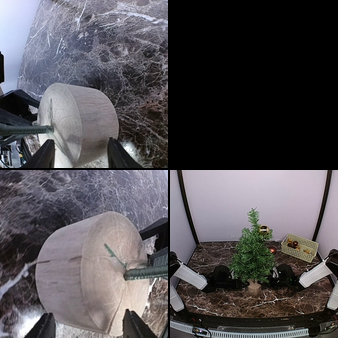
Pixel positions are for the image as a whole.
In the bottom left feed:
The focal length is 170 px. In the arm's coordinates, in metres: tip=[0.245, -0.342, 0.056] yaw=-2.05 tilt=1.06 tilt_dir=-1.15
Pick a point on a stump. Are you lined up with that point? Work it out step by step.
Stump: pixel (84, 273)
Where the gripper would land if it went straight down: (89, 320)
Gap right in the picture ≈ -0.009 m
Gap up in the picture ≈ 0.028 m
Picture right, in the arm's axes = (cos(yaw), sin(yaw)) = (cos(-2.05), sin(-2.05)) = (-0.461, -0.887)
Picture up, in the arm's axes = (-sin(yaw), cos(yaw)) = (0.887, -0.461)
Move = gap right × picture right + gap up × picture up = -0.009 × (-0.461, -0.887) + 0.028 × (0.887, -0.461) = (0.029, -0.005) m
New position = tip + move = (0.245, -0.342) + (0.029, -0.005) = (0.274, -0.347) m
Distance to move = √(0.029² + (-0.005)²) = 0.029 m
Lined up (within 0.02 m)? 0.029 ≥ 0.02, so no
